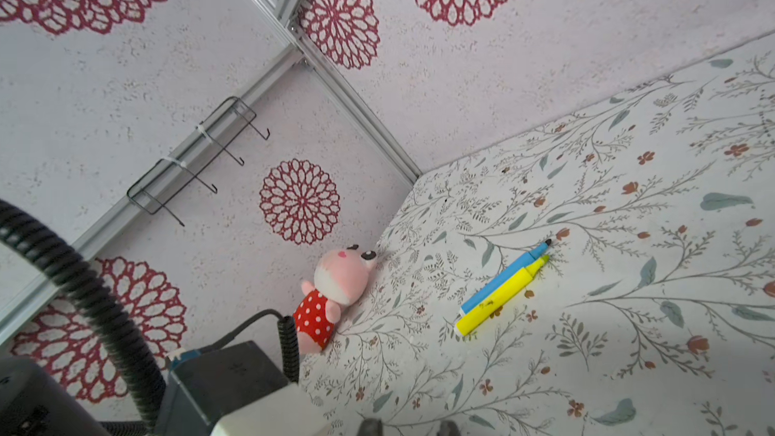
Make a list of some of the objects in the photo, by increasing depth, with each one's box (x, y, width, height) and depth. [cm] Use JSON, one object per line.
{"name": "yellow marker", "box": [456, 255, 93, 81], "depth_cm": 35.6}
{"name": "black metal hook rack", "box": [126, 96, 144, 131], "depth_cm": 56.3}
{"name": "pink plush toy", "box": [294, 245, 82, 109], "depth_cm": 58.6}

